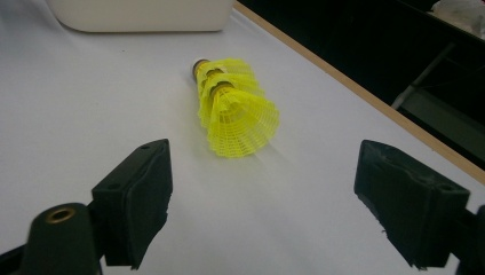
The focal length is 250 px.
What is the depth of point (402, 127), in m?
0.378
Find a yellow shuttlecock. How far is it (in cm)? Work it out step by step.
Position in the image: (238, 115)
Endpoints: (231, 59), (244, 155)
Apparent size = √((244 - 231)² + (155 - 59)²) = 97 px
True size ≈ 9.7 cm
Distance from the camera = focal length × true size / apparent size = 250 × 9.7 / 97 = 25.0 cm
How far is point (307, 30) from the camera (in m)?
1.454
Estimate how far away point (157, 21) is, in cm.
33.2
